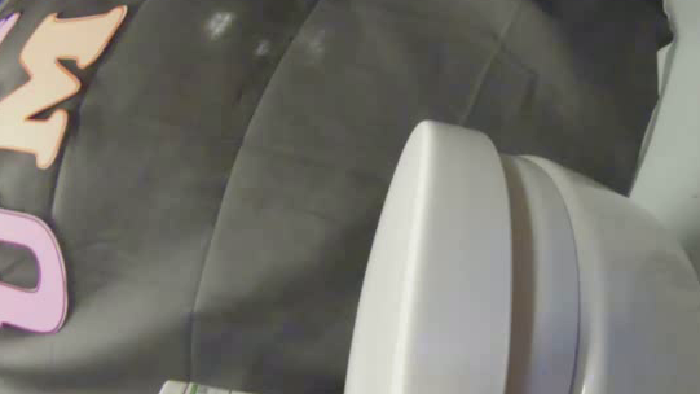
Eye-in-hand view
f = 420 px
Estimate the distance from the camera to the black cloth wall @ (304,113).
Approx. 72.5cm.

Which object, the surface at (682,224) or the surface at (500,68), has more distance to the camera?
The surface at (500,68).

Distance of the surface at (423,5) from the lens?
Approx. 71.7cm.

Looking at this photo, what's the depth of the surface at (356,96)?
Approx. 72.4cm.

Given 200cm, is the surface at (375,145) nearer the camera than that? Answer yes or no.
Yes.

